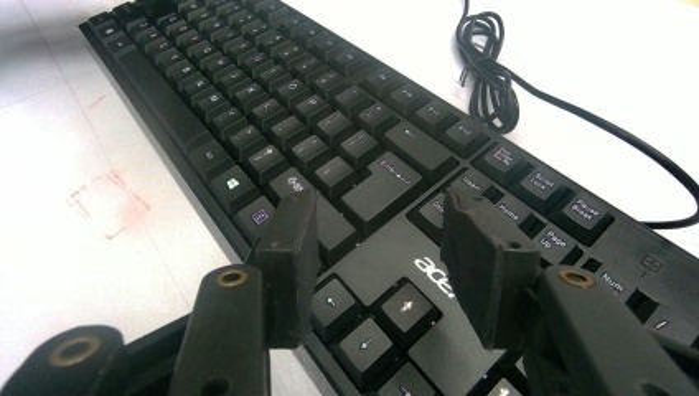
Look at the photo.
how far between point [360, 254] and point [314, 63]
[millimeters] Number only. 124
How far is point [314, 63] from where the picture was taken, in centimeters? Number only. 20.9
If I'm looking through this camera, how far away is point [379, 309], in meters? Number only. 0.126
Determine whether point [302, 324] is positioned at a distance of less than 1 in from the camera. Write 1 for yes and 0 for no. 0
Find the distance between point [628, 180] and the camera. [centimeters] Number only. 17.7
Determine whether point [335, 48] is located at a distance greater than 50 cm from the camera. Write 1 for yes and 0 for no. 0
